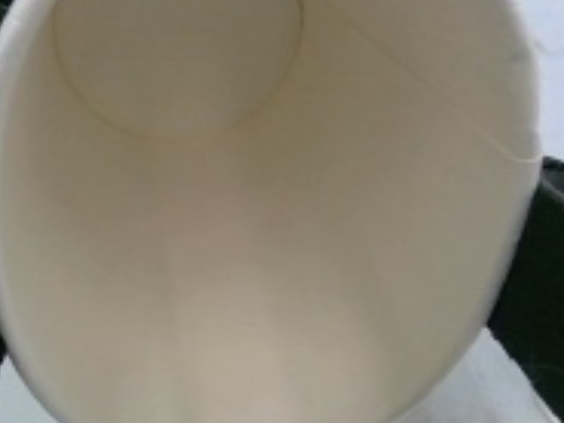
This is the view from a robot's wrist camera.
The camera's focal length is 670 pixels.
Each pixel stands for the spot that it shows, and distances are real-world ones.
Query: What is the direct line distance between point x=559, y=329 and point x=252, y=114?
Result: 8.9cm
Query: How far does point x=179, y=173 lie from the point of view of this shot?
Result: 15.5cm
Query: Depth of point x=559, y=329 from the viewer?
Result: 9.5cm
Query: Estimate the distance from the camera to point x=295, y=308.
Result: 12.6cm
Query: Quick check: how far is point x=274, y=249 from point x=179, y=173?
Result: 3.3cm
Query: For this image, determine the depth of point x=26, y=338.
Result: 8.4cm
